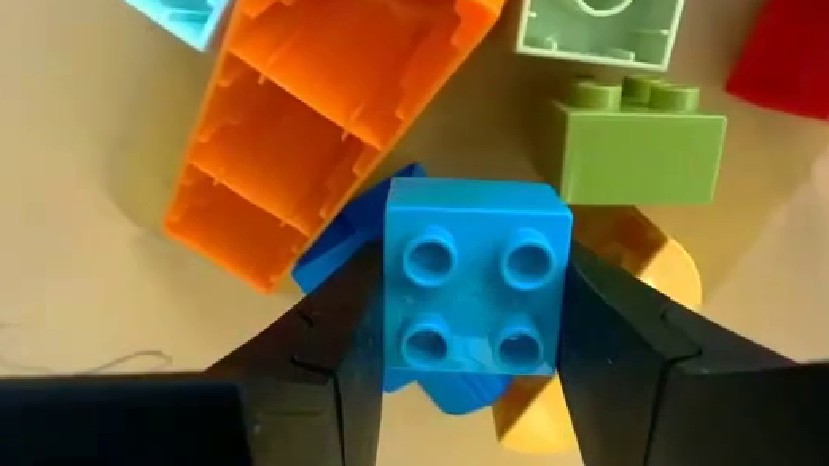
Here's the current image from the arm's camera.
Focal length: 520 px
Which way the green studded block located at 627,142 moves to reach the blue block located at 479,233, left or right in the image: left.
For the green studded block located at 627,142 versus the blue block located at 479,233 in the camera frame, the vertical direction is up.
